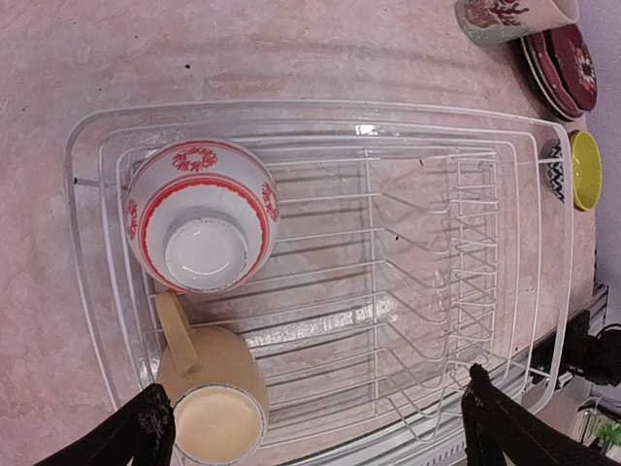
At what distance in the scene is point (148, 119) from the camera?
24.9 cm

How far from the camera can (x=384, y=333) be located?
1.117ft

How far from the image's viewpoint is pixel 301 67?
0.947ft

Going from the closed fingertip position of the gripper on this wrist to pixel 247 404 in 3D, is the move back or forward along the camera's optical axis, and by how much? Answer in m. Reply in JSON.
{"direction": "forward", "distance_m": 0.075}

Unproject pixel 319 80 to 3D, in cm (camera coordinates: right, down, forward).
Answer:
(0.7, -14.2, 29.5)

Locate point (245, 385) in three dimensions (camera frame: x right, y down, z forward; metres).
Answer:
(-0.037, 0.086, 0.179)

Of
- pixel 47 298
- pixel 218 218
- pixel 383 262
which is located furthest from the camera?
pixel 383 262

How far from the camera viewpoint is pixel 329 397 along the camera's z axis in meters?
0.325

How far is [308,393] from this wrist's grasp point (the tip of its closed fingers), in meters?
0.247

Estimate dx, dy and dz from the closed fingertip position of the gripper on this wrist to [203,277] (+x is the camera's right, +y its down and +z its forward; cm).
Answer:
(-6.4, -2.6, 9.7)

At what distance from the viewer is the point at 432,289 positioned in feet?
1.170

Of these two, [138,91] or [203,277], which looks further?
[138,91]

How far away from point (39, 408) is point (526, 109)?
0.686m

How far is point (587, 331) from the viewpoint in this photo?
1.652ft

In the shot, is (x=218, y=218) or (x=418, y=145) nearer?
(x=218, y=218)

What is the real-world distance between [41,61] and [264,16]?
0.688ft

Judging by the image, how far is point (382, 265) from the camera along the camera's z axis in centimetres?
33.2

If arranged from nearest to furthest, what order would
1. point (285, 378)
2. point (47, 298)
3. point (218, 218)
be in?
point (218, 218), point (47, 298), point (285, 378)

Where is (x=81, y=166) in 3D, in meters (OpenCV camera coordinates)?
(-0.187, -0.055, 0.233)

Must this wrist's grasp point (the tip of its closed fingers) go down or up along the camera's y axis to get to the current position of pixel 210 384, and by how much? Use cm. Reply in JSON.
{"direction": "down", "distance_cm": 3.0}

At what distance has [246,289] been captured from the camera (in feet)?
0.947

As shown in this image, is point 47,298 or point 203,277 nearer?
point 203,277

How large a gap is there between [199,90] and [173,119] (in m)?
0.033

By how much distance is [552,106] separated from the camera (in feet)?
1.236

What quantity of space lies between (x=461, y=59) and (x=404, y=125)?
0.136 metres

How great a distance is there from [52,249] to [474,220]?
0.432 metres

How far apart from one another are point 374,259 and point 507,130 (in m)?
0.261
